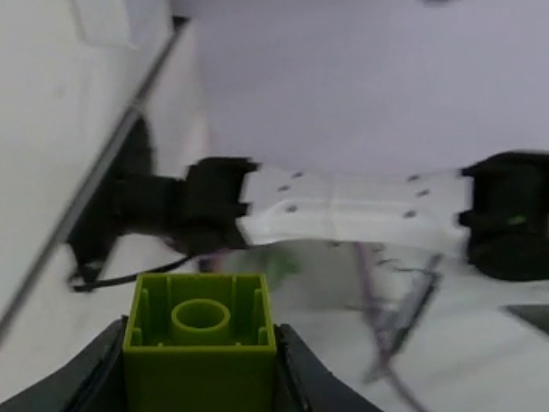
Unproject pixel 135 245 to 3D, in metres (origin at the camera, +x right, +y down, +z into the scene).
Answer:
(-0.165, 0.047, 0.707)

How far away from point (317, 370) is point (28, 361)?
436mm

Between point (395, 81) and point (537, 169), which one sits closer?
point (537, 169)

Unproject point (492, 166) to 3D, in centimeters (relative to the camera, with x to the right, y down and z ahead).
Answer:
(17.5, -3.1, 50.7)

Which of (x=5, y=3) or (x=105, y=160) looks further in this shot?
(x=105, y=160)

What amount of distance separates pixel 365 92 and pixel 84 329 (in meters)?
0.464

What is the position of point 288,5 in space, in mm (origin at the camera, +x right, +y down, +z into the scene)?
(15, -238, 748)

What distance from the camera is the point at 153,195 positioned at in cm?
58.5

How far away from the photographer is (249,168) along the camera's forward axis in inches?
22.37

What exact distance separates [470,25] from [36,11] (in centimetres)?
48.9

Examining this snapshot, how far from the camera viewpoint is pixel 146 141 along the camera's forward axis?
67.3cm

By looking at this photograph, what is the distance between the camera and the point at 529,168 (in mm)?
497

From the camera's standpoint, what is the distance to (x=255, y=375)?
125 mm

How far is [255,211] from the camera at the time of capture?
0.543 metres

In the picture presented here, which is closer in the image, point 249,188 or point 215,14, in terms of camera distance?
point 249,188

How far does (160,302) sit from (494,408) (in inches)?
49.97

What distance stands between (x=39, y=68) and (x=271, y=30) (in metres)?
0.379

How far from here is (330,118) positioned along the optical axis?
0.845 metres

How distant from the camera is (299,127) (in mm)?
864

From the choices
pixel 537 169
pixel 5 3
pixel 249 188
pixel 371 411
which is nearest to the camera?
pixel 371 411

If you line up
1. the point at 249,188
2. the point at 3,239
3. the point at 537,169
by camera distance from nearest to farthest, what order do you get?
the point at 3,239, the point at 537,169, the point at 249,188

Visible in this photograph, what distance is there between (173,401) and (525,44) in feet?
2.325

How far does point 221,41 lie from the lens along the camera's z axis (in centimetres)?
79.5
